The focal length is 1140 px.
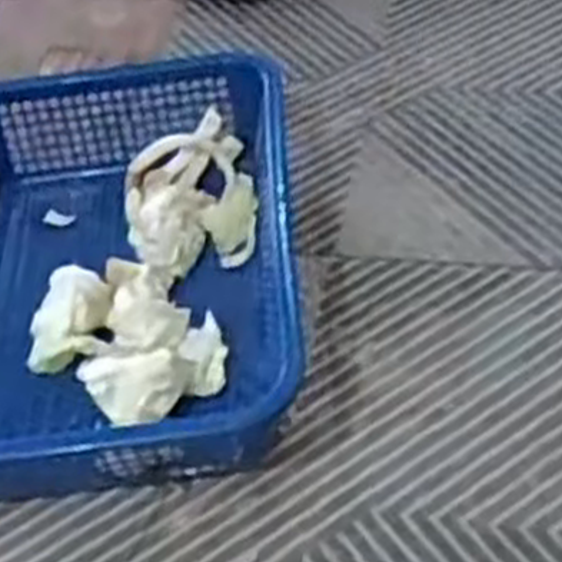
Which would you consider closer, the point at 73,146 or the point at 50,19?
the point at 73,146

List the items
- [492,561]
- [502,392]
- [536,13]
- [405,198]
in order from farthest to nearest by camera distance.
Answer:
[536,13] > [405,198] > [502,392] > [492,561]

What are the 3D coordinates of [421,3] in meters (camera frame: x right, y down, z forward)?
(0.127, -0.252, 1.016)

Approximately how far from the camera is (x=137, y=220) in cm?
80.9

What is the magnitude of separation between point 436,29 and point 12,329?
451 millimetres

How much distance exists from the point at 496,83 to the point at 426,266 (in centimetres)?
21.8

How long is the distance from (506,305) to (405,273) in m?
0.076

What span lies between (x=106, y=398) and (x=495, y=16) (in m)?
0.520

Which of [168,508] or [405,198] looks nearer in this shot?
[168,508]

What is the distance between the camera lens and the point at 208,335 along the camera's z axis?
2.440ft

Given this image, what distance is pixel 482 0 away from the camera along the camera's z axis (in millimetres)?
1013

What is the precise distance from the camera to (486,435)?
706 mm

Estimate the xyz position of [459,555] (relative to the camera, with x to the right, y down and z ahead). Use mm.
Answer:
(101, 153, 651)

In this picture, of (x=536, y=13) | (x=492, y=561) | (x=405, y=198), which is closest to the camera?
(x=492, y=561)

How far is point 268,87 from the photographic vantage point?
2.693ft

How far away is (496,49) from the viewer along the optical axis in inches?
37.93

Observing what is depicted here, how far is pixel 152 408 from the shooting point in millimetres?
699

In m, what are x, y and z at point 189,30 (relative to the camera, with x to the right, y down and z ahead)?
(-0.083, -0.226, 1.018)

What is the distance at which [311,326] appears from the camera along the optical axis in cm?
77.9

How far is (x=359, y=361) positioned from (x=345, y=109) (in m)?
0.253

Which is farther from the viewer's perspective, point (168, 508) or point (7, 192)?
point (7, 192)

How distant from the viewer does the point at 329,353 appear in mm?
760

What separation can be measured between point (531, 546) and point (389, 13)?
20.88 inches
